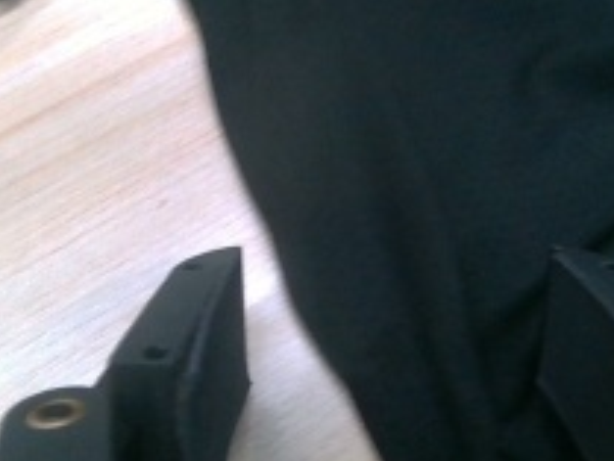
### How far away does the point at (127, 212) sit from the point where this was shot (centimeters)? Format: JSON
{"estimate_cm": 12.9}

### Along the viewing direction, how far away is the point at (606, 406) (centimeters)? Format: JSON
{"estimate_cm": 7.9}

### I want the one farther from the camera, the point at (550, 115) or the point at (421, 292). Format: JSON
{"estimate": "point at (550, 115)"}

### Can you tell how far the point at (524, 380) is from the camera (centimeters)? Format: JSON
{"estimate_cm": 9.6}

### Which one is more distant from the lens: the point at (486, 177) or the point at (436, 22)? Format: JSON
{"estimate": "point at (436, 22)"}

